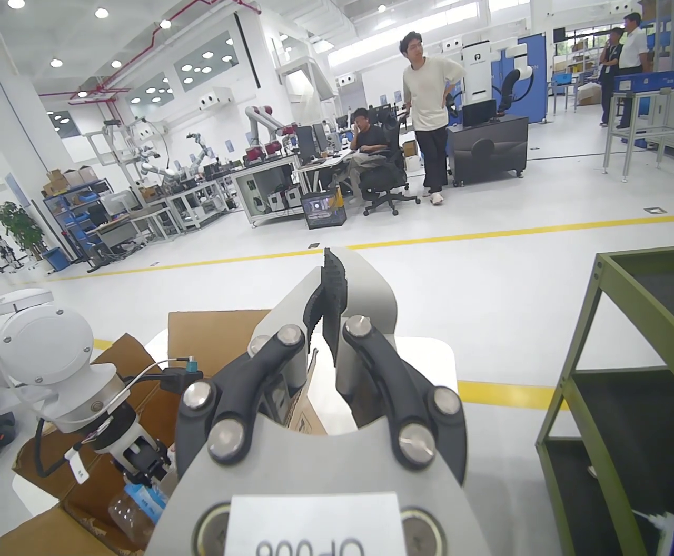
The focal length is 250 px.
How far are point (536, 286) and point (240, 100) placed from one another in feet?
22.758

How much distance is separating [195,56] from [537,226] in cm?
767.9

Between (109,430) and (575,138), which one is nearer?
(109,430)

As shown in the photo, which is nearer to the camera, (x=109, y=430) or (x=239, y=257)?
(x=109, y=430)

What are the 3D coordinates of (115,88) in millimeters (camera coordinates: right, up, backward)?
(-5363, 4686, -6055)

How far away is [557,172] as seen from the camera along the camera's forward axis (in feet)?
9.260

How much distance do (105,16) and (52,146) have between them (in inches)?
104.74

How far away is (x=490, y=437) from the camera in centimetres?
88.0

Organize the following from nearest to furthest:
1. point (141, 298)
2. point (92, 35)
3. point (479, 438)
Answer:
point (479, 438), point (141, 298), point (92, 35)

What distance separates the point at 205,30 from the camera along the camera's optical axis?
523.3cm

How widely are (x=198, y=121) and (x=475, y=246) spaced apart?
23.117ft

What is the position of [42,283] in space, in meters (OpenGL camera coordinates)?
(-5.416, -0.230, -4.572)

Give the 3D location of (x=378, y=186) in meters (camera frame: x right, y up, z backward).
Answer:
(0.657, 1.033, -3.083)

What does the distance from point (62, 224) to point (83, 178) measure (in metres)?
0.975

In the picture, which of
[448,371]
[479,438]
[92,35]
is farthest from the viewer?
[92,35]

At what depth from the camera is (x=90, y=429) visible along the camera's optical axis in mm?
259

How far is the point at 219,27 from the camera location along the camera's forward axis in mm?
5298

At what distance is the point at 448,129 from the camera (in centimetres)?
322.1

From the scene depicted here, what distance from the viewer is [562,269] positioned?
1.487 metres

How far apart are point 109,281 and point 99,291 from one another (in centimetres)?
29.6

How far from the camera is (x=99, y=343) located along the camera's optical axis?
216.0cm

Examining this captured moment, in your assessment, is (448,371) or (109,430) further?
(448,371)

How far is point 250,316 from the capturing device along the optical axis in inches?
16.26
